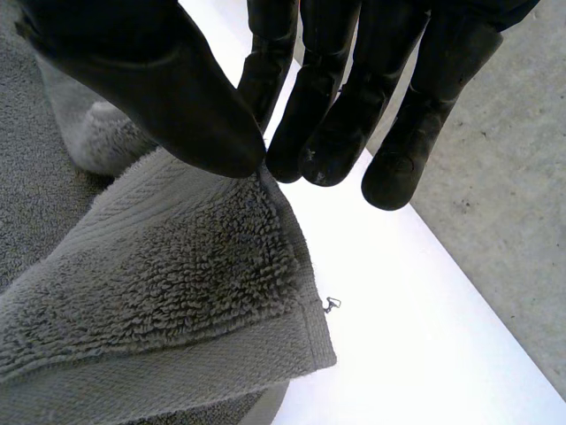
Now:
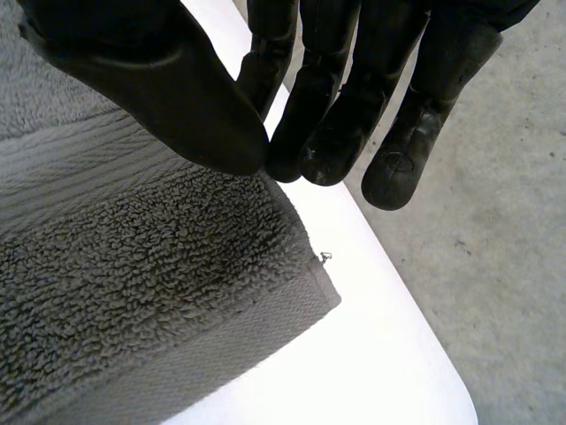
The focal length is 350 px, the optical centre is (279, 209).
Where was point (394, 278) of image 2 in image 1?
[506, 336]
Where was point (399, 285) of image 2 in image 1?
[511, 343]
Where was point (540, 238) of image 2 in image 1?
out of view
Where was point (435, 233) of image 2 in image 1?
[545, 290]
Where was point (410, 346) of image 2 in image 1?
[537, 412]
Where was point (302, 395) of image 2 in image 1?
out of view
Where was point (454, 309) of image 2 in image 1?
out of view
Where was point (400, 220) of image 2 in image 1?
[504, 277]
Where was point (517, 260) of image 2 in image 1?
out of view
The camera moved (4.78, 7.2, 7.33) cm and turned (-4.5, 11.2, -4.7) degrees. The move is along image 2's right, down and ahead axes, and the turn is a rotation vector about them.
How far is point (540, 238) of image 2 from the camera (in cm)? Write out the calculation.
Match in image 1: out of view, so can't triangulate
Estimated depth ≈ 46.8 cm
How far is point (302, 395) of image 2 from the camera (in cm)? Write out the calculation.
Match in image 1: out of view, so can't triangulate
Estimated depth ≈ 27.3 cm
